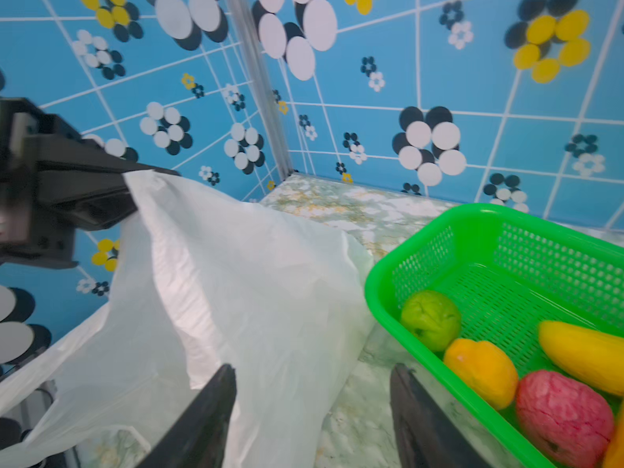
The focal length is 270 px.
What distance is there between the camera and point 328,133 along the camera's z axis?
28.74 inches

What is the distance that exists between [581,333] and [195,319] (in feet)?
1.290

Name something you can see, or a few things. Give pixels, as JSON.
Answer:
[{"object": "green mesh basket", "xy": [485, 213]}, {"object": "bag", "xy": [239, 283]}]

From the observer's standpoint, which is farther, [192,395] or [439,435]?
[192,395]

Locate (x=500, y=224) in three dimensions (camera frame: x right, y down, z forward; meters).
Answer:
(0.282, -0.013, 0.397)

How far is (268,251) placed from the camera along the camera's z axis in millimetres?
250

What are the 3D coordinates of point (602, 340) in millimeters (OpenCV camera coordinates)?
(304, 105, 280)

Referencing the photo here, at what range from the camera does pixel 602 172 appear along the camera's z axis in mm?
425

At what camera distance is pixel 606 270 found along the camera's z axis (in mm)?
314

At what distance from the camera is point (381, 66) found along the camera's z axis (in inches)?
21.54

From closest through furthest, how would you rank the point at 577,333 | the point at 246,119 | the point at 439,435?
1. the point at 439,435
2. the point at 577,333
3. the point at 246,119

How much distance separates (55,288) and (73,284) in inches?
1.04

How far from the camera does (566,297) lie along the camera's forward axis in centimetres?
35.9

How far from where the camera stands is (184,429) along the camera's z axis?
0.066 meters

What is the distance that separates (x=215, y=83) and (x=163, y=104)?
0.148m

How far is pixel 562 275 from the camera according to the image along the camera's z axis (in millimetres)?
355

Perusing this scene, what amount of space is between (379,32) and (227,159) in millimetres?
478

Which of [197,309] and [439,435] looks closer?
[439,435]
